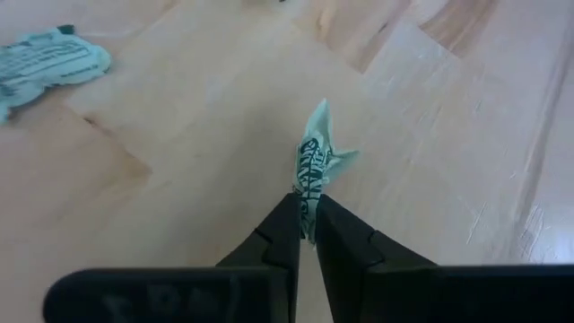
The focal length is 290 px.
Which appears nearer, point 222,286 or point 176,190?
point 222,286

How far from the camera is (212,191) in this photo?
11.0 centimetres

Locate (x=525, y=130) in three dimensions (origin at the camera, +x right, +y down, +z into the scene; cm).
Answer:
(12.7, -1.6, 15.3)

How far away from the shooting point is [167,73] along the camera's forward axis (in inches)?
4.68

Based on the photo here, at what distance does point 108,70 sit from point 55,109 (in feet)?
0.077

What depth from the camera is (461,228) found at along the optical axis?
12.9 centimetres

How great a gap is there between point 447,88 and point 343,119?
63 mm

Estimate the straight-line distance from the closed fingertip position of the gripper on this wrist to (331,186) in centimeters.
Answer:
1.7

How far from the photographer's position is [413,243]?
4.81 inches

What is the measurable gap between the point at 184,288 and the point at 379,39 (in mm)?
150

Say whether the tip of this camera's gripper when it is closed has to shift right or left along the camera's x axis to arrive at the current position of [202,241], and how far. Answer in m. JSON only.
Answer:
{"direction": "left", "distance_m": 0.040}

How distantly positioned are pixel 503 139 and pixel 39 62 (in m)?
0.205

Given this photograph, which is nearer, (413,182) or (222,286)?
(222,286)

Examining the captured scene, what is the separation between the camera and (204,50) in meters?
0.125

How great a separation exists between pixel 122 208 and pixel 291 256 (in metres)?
0.070

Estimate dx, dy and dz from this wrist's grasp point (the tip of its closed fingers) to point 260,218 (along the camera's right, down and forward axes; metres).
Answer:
(-0.020, 0.004, 0.002)

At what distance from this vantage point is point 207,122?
4.61 inches

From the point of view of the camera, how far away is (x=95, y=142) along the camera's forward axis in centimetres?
10.6

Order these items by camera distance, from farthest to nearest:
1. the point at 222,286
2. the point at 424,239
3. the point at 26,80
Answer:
the point at 424,239 → the point at 26,80 → the point at 222,286

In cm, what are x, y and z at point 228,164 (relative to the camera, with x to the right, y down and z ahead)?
(-2.2, 0.2, 11.4)

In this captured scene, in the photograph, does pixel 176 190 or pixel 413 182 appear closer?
pixel 176 190

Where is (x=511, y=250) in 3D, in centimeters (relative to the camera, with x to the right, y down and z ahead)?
(10.3, 4.1, 13.1)

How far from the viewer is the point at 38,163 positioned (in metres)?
0.100

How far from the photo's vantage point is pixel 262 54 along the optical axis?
0.131m

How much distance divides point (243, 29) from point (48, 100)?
0.082m

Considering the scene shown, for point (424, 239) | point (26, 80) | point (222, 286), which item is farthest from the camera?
point (424, 239)

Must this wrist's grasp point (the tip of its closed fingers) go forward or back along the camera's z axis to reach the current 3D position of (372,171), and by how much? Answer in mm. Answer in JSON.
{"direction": "forward", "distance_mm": 18}
